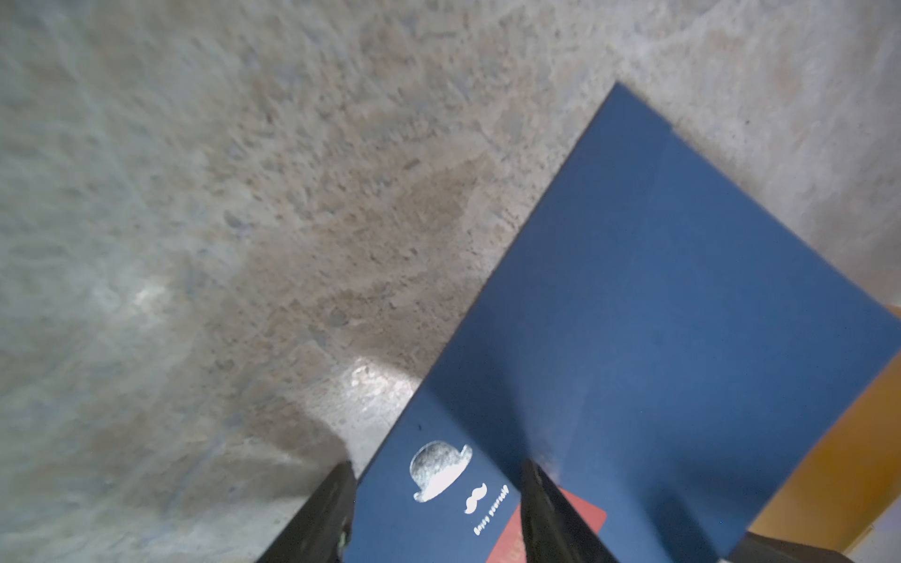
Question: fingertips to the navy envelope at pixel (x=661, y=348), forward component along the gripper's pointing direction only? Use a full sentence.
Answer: The axial distance from the jaws to the navy envelope at pixel (x=661, y=348) is 0.022 meters.

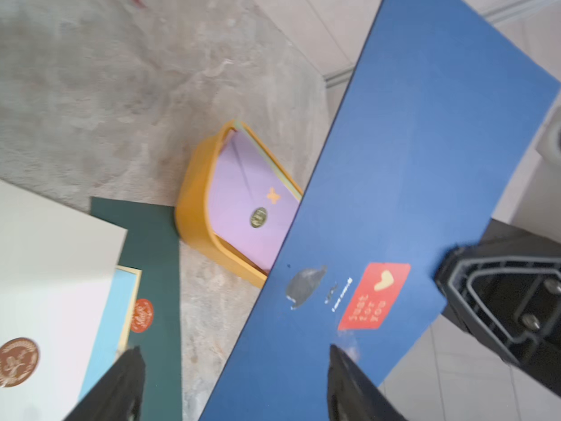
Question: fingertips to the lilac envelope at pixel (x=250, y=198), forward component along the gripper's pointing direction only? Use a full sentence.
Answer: The axial distance from the jaws to the lilac envelope at pixel (x=250, y=198) is 0.282 meters.

